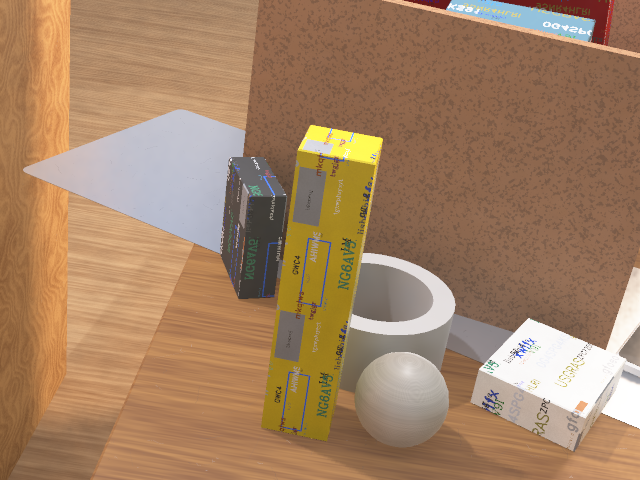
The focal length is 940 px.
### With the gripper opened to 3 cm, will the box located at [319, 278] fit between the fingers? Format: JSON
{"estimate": false}

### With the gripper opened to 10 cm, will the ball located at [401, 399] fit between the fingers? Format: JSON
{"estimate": true}

